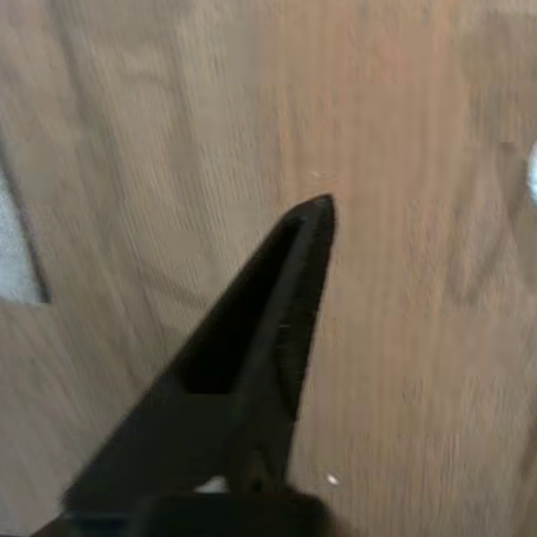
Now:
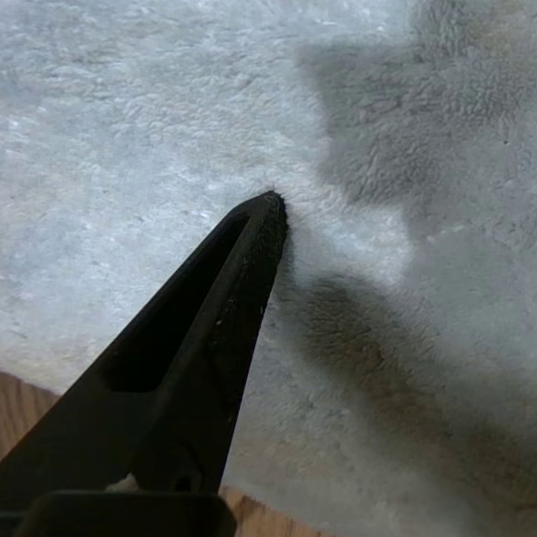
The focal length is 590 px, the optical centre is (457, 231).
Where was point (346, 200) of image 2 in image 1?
out of view
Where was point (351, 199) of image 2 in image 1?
out of view
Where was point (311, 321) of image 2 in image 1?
out of view
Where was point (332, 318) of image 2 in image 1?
out of view
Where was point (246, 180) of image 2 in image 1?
out of view
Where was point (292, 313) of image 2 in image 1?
out of view
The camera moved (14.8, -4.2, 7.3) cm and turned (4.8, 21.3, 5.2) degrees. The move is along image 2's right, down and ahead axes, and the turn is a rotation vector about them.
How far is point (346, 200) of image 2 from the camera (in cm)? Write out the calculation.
Match in image 1: out of view, so can't triangulate
Depth ≈ 12.7 cm
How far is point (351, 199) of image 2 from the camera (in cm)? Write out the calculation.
Match in image 1: out of view, so can't triangulate
Depth ≈ 12.7 cm
